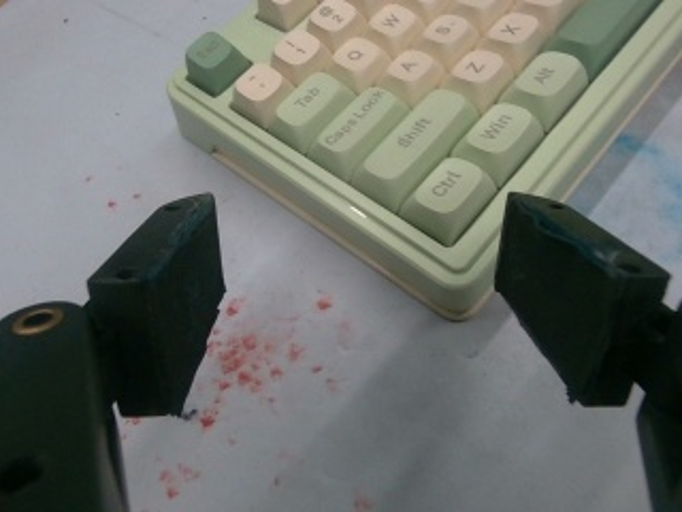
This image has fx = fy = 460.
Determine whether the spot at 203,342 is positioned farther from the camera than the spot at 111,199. no
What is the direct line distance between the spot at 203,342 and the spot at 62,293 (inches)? approximately 4.5 in
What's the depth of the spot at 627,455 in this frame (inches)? approximately 4.4 in
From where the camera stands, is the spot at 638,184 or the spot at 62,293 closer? the spot at 638,184
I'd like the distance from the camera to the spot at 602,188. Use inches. approximately 5.7 in
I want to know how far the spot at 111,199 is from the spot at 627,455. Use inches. approximately 8.0 in
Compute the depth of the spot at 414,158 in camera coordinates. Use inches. approximately 5.2 in
